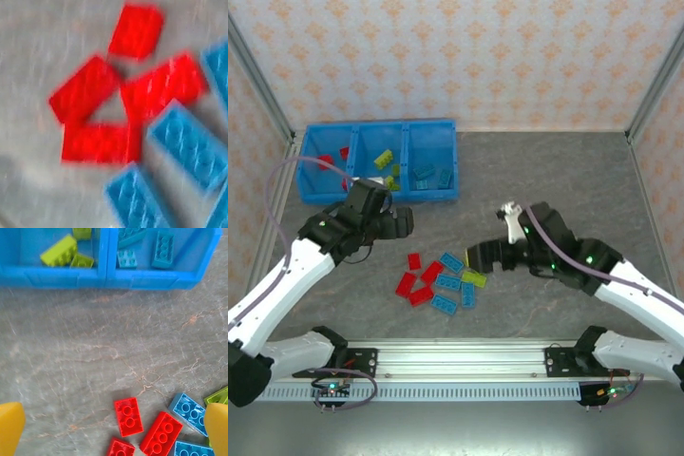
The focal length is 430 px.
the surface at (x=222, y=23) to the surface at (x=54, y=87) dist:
17cm.
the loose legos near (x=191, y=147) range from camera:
31cm.
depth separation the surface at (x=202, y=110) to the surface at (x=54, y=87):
8cm.
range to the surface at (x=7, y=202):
41cm.
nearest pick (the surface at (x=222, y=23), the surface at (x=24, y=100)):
The surface at (x=222, y=23).
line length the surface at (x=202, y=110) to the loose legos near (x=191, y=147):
3cm.
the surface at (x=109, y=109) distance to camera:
37cm.
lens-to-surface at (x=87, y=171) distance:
37cm.
